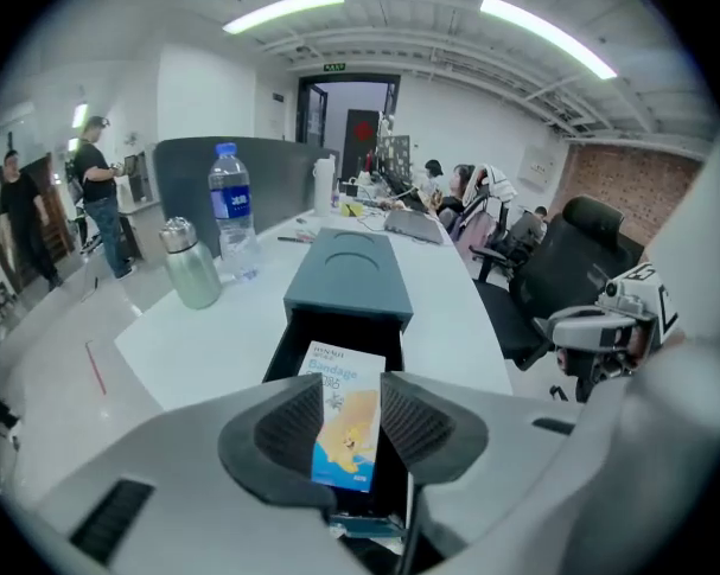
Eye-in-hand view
At which pixel can you see the bandage box, and how far away, in centimetres?
(344, 445), 12.4 cm
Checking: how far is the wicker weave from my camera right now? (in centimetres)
This photo doesn't show any wicker weave.
Where in the image do you see the drawer, and how far from the camera (in centimetres)?
(329, 333), 21.6 cm
